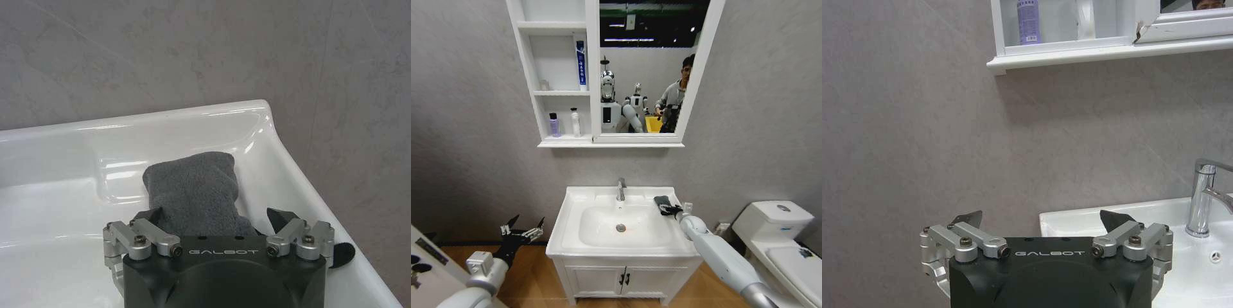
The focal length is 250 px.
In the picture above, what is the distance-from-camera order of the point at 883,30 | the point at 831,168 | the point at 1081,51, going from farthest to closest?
the point at 831,168 > the point at 883,30 > the point at 1081,51

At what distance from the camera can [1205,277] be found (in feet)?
1.92

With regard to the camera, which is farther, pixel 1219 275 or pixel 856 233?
pixel 856 233

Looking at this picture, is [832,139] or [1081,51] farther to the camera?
[832,139]

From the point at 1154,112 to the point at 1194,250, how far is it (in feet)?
1.13

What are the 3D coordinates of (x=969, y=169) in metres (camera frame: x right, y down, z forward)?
(-0.155, 0.033, 0.659)

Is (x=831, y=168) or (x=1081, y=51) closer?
(x=1081, y=51)

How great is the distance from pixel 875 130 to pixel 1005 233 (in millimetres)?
431

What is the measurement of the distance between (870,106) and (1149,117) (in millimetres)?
701

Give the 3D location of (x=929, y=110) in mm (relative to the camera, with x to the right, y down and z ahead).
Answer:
(-246, -117, 625)

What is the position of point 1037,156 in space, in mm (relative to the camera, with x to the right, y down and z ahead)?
(24, 0, 656)

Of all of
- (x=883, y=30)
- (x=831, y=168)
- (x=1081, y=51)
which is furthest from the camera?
(x=831, y=168)

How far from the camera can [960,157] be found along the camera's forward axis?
2.138 ft

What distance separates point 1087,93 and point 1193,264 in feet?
1.57

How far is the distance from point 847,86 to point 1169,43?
729 mm

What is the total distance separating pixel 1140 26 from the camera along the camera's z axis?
19.23 inches

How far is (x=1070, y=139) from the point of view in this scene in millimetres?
648

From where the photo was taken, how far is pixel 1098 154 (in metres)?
0.66

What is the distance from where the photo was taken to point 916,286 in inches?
28.66

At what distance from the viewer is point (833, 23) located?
1.901 feet

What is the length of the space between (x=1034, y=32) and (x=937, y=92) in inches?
10.76

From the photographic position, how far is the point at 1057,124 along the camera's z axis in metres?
0.64

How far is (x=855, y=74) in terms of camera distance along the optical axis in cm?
60.3
